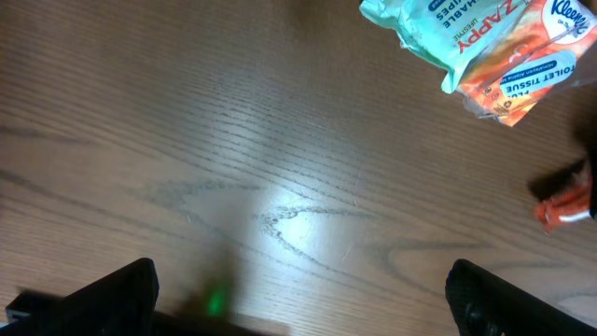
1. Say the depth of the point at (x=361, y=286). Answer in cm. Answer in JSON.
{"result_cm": 31.2}
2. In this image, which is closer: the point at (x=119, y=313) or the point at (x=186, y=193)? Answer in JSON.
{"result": "point at (x=119, y=313)"}
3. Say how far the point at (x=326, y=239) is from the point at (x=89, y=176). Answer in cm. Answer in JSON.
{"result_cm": 22.0}
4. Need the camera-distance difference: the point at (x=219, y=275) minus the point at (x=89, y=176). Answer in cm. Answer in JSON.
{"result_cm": 4.8}
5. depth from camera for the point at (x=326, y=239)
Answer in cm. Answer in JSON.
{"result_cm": 28.7}
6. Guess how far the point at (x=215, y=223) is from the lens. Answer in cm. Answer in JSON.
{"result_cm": 28.2}
